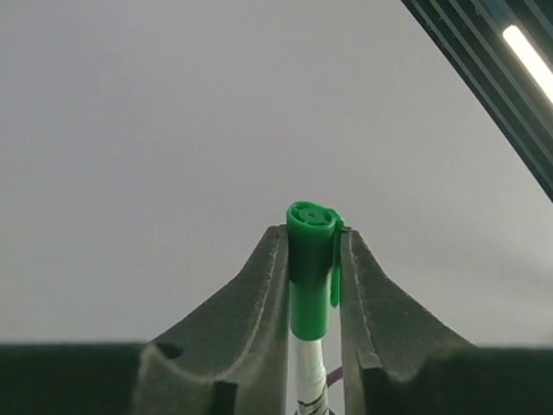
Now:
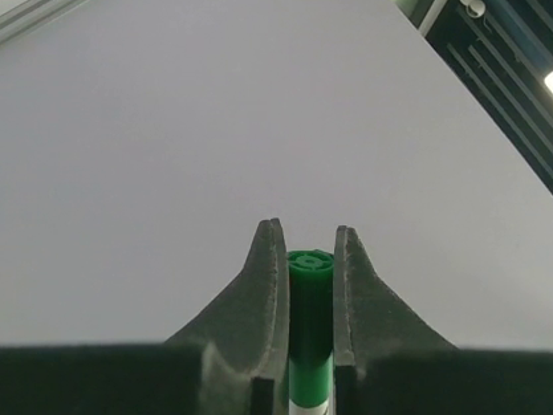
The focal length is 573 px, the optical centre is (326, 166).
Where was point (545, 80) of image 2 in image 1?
[503, 33]
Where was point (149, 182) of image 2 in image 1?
[128, 130]
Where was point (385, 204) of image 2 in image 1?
[356, 153]
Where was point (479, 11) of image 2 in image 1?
out of view
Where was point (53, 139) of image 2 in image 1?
[30, 88]
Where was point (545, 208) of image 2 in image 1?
[503, 157]
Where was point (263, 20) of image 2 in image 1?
out of view
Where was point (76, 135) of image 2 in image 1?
[53, 84]
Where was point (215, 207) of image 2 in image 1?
[194, 155]
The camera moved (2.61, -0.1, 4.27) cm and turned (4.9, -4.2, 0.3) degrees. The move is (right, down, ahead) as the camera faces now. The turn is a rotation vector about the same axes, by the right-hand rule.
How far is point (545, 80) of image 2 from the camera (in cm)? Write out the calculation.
Same point in image 1: (503, 33)
Lens distortion: small
Corrected for the turn = (503, 33) rotated by (-4.9, 4.2, -0.3) degrees = (546, 80)
Parallax in x = 546 - 545 = 1 px, too small to triangulate
Depth ≈ 275.6 cm
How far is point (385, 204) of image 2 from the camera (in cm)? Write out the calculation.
Same point in image 1: (356, 153)
Lens distortion: small
Corrected for the turn = (356, 153) rotated by (-4.9, 4.2, -0.3) degrees = (399, 202)
Parallax in x = 399 - 385 = 14 px
Pixels from centre = 399 - 326 = 73 px
Depth = (focal length * move right - pixels from centre * move ahead) / parallax = (573 * 2.61 - 73 * 4.27) / 14 = (1495.53 - 311.71) / 14 = 1183.82 / 14 = 84.6 cm
